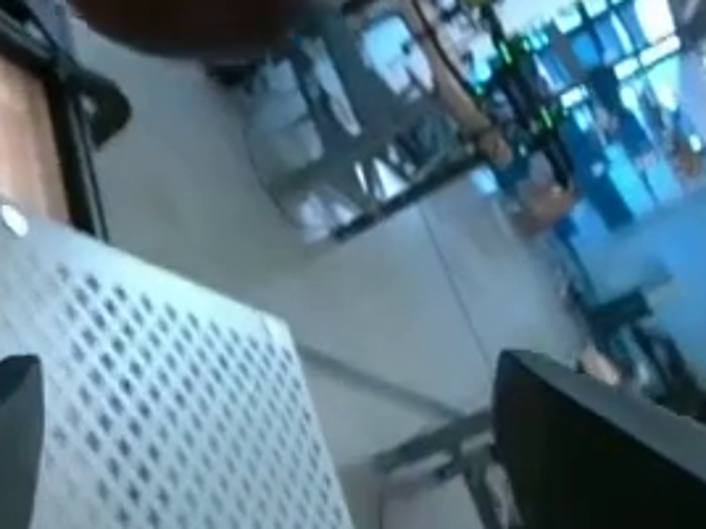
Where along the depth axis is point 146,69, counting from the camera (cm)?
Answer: I'd estimate 296.5cm.
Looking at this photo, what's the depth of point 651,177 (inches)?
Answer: Roughly 183.4in.
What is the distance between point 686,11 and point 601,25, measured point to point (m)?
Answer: About 0.375m apart.
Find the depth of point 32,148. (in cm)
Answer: Roughly 56.5cm from the viewpoint.
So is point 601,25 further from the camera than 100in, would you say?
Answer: Yes.
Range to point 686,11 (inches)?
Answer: Its depth is about 173.2in.
